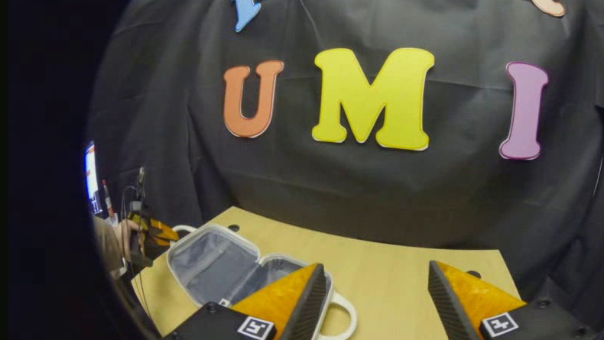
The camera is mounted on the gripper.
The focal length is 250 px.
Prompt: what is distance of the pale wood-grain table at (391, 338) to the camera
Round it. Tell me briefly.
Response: Somewhere near 37 centimetres.

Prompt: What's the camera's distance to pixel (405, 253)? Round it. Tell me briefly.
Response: 67 centimetres, roughly.

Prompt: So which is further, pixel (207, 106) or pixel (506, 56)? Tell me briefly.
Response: Pixel (207, 106), by depth.

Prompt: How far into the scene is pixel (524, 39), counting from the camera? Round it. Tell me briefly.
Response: Approximately 41 centimetres.

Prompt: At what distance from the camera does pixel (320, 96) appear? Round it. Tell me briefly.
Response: Its depth is about 73 centimetres.

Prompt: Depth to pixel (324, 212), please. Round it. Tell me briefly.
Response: Pixel (324, 212) sits about 81 centimetres away.

